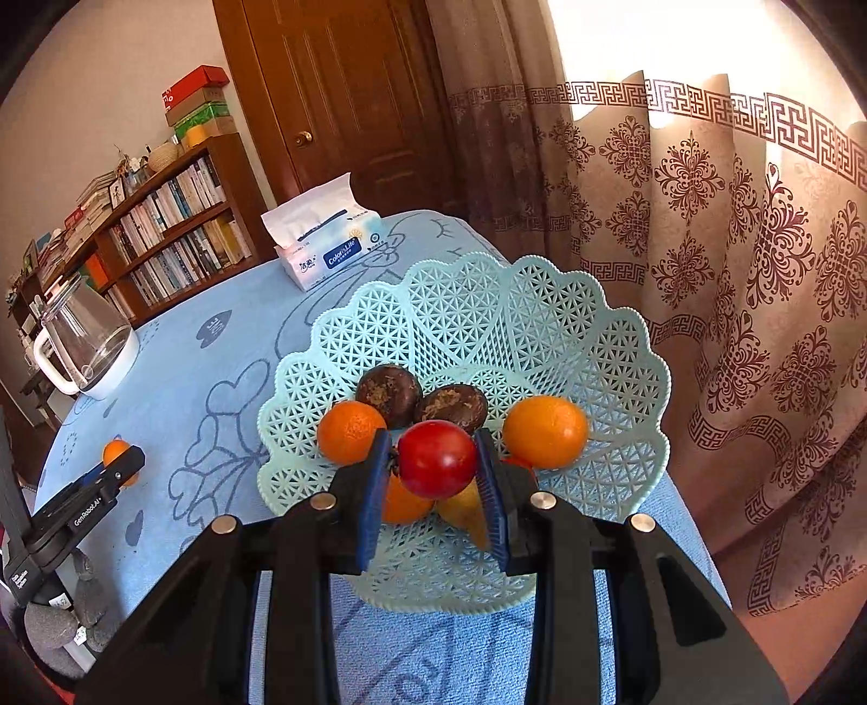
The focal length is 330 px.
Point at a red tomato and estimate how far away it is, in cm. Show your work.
Position in the image: (438, 461)
Edge pixels: (436, 419), (439, 499)
Apparent span = √((439 - 436)² + (499 - 419)²) = 80 px
Actual span ≈ 2.8 cm
Depth = focal length · actual span / apparent span = 330 · 2.8 / 80 = 11.5 cm
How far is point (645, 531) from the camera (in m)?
0.061
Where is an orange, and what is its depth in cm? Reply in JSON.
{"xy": [546, 431], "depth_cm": 14.6}
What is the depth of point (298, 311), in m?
0.336
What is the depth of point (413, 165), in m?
1.163
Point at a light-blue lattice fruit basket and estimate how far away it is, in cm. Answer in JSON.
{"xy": [525, 329], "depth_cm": 21.9}
